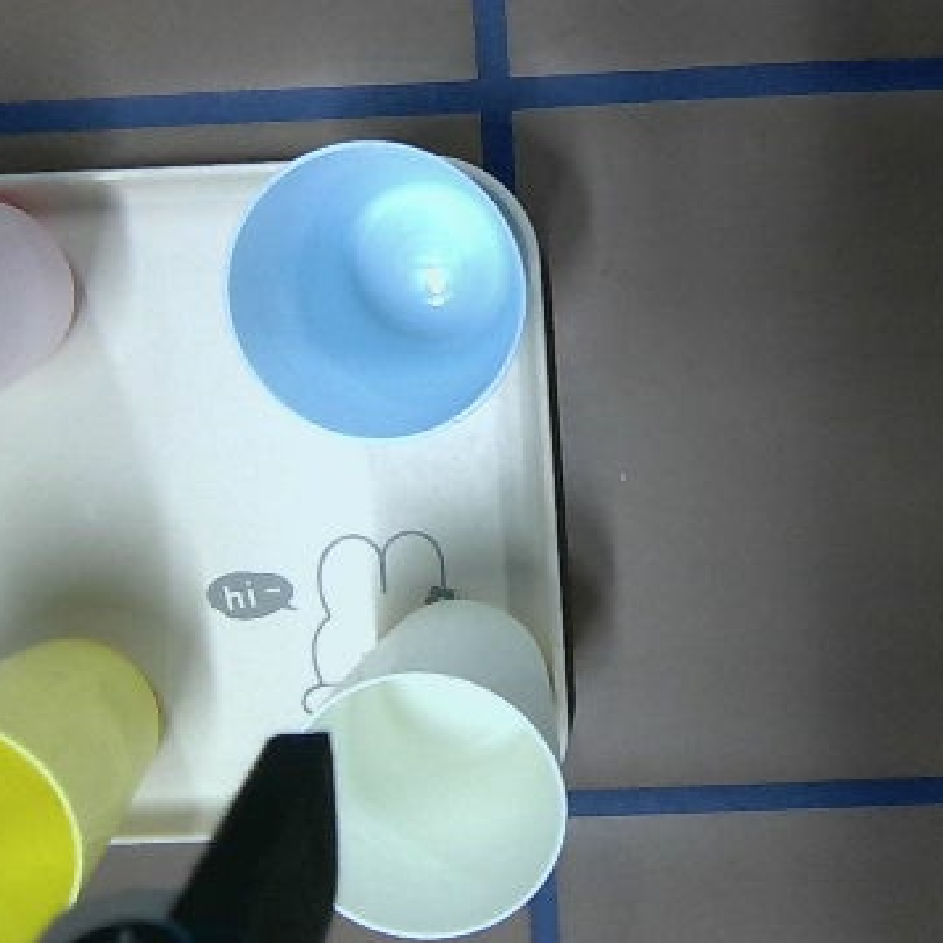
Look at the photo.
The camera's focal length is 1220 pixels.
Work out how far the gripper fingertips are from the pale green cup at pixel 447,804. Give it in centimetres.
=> approx 25.6 centimetres
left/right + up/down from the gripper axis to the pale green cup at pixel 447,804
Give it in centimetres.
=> 7.0 centimetres left, 12.2 centimetres down
